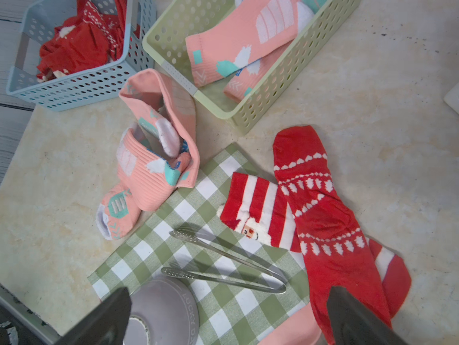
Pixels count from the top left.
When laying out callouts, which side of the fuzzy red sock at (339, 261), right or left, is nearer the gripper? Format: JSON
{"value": "left"}
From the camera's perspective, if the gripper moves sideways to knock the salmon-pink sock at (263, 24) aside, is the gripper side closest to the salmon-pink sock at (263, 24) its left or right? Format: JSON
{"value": "right"}
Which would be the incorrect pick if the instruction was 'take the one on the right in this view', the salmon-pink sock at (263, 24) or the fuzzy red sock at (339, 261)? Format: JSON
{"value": "the salmon-pink sock"}
